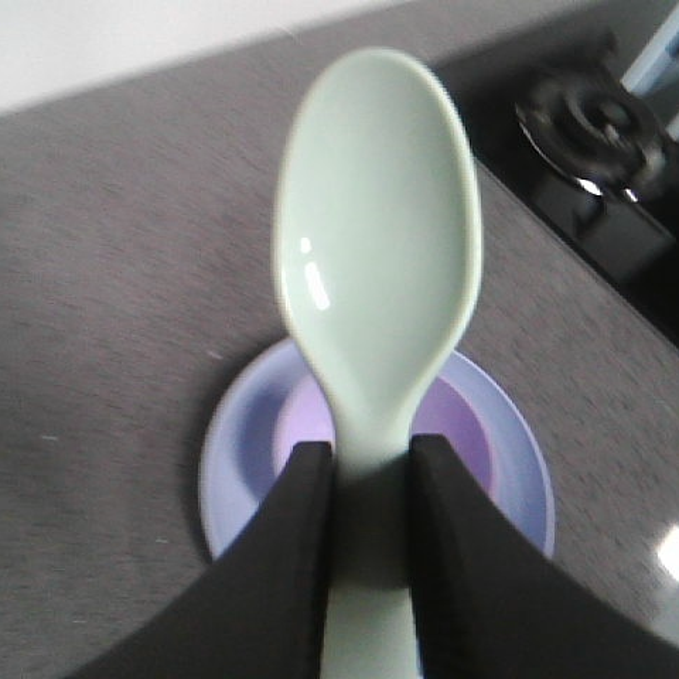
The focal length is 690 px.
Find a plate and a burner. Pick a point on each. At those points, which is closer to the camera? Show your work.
Plate: at (238, 466), depth ≈ 40.1 cm
Burner: at (584, 123), depth ≈ 66.5 cm
Depths: 40.1 < 66.5
Closer to the camera: plate
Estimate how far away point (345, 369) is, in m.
0.120
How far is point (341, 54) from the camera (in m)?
0.672
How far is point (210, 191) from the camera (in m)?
0.535
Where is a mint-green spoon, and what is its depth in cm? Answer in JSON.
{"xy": [376, 246], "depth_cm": 13.1}
